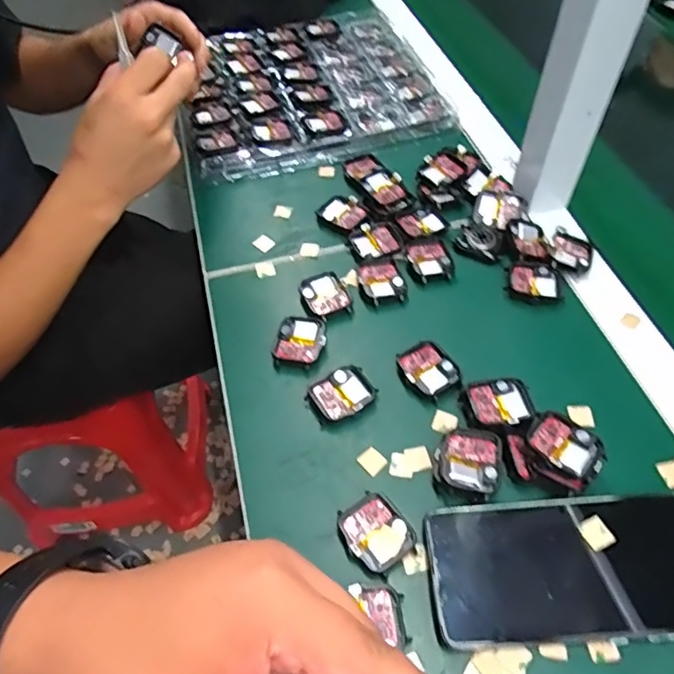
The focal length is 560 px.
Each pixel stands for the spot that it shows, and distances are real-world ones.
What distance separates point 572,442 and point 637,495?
0.051 meters

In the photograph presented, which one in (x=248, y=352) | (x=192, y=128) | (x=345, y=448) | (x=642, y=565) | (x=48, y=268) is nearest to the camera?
(x=642, y=565)

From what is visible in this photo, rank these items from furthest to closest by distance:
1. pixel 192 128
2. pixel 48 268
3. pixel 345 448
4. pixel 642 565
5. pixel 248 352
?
pixel 192 128 → pixel 48 268 → pixel 248 352 → pixel 345 448 → pixel 642 565

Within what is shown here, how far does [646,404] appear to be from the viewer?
0.404m

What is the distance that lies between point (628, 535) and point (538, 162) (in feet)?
1.017

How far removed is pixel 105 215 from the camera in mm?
503

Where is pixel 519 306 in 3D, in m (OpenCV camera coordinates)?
(0.150, -0.025, 0.459)

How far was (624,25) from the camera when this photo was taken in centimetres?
38.7

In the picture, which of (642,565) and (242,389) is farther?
(242,389)

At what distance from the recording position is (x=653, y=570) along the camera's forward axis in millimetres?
321

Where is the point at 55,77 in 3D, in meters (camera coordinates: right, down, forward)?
(-0.338, -0.311, 0.669)

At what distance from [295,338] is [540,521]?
214 mm

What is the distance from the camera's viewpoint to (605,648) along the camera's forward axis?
1.009 feet

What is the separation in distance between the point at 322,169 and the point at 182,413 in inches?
30.90

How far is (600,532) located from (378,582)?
136 millimetres

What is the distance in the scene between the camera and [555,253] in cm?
47.8

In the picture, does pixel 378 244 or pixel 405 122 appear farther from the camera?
pixel 405 122

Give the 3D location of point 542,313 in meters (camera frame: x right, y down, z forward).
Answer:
(0.168, -0.019, 0.455)

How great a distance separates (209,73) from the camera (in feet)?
2.126

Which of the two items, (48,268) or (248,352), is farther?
(48,268)

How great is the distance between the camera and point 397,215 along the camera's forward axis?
514mm

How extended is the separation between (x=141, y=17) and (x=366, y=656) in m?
0.557

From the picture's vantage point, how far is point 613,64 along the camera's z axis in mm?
409
